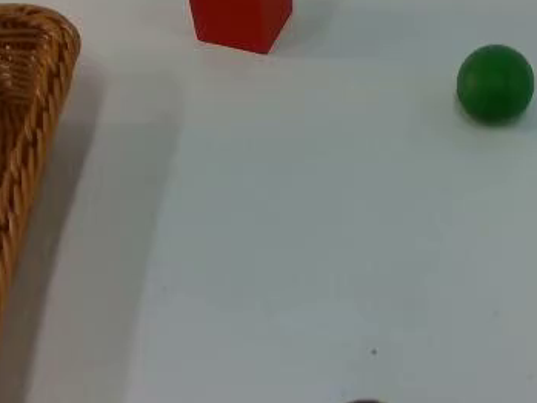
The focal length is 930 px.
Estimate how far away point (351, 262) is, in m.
0.47
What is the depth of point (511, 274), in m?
0.47
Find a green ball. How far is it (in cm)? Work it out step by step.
Position in the image: (493, 85)
Opposite edges: (495, 45), (495, 125)
Size in the image = 125 - 45 = 80 px
Real size: about 4.5 cm
Distance = focal length * real size / size in the image = 930 * 4.5 / 80 = 52.3 cm
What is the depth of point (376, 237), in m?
0.48
